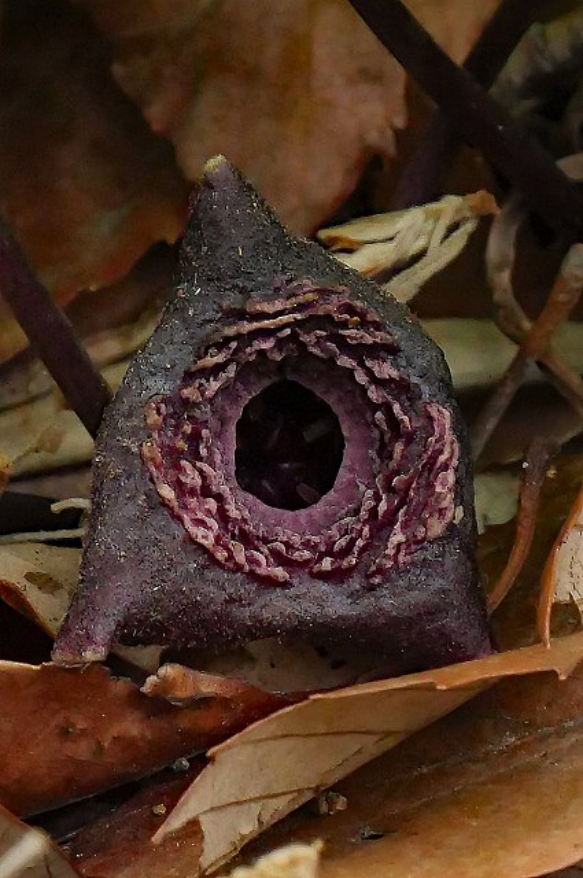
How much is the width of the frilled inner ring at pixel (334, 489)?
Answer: roughly 1.8 centimeters
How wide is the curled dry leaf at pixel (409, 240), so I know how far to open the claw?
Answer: roughly 0.5 centimeters
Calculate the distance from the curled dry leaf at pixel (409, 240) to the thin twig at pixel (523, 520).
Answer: roughly 2.0 centimeters
